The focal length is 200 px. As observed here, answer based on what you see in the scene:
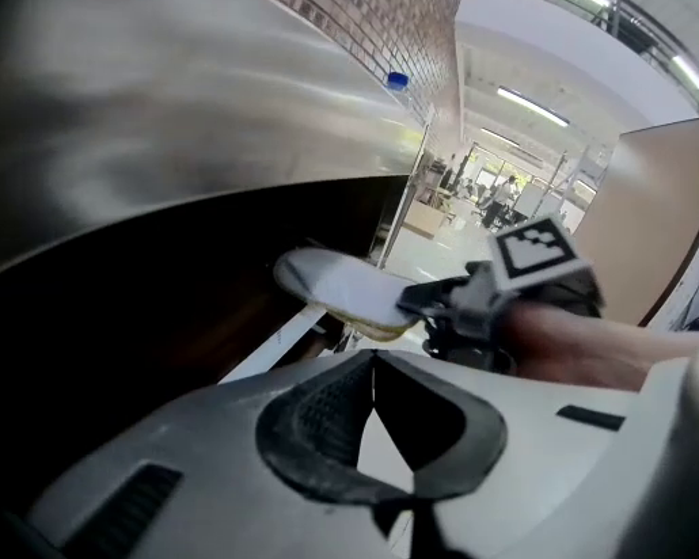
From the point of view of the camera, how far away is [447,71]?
141.5cm

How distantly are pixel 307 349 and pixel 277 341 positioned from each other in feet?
1.137

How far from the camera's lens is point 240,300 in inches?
12.41

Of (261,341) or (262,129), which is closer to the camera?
(262,129)

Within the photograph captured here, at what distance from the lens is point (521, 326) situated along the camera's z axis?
104 millimetres

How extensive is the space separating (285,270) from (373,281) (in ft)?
0.461

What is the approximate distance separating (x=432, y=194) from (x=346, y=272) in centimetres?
346.5

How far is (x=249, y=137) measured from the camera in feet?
0.214

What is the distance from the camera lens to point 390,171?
22.5cm

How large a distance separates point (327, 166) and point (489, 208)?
501.7 centimetres

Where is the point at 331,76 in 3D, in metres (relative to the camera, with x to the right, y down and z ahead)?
(-0.012, -0.102, 0.076)

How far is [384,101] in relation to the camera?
12.9 cm

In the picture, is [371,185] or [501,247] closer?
[501,247]

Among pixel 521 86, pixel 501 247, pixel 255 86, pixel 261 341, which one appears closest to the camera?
pixel 255 86

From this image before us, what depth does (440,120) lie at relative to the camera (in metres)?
2.188

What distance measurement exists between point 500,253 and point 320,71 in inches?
6.54

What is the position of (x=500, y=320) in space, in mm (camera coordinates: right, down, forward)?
(99, 30, 116)

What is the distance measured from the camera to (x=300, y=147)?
0.091 meters

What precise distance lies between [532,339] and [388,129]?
0.209 metres

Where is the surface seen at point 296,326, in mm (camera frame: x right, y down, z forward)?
(-81, 73, 314)

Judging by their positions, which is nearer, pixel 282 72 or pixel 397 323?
pixel 282 72

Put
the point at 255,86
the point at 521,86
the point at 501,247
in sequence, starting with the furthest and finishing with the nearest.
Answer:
the point at 521,86 > the point at 501,247 > the point at 255,86

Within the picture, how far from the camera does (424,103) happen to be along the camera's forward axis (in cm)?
143.4
